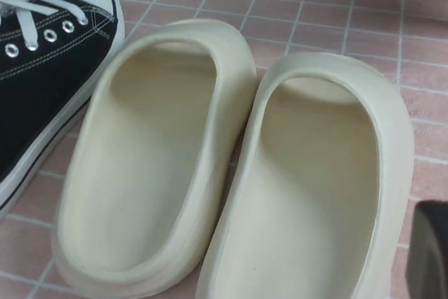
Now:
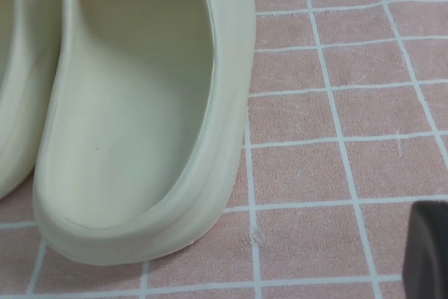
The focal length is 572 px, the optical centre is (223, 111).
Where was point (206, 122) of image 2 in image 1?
[363, 281]
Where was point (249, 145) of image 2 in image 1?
out of view
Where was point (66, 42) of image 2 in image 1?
[248, 162]
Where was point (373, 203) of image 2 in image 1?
out of view
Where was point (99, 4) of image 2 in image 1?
[275, 121]
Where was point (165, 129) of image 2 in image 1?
[318, 265]
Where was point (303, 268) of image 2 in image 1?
out of view
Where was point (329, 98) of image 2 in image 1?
out of view
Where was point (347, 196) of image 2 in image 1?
out of view
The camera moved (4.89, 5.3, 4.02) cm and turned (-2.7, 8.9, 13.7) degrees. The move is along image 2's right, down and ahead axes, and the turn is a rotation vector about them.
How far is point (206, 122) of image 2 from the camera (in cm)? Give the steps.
In image 1: (363, 281)
Lens distortion: small
Corrected for the turn = (363, 281) rotated by (2.7, -8.9, -13.7) degrees = (303, 222)
Parallax in y = 222 - 122 = 100 px
Pixels from centre = 222 - 111 = 111 px
Depth = (focal length * move down - pixels from centre * move ahead) / parallax = (572 * 5.3 - 111 * 4.02) / 100 = (3031.6 - 446.22) / 100 = 2585.38 / 100 = 25.9 cm
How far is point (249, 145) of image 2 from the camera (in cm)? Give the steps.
In image 1: out of view, so can't triangulate
Depth by eye: about 30.1 cm
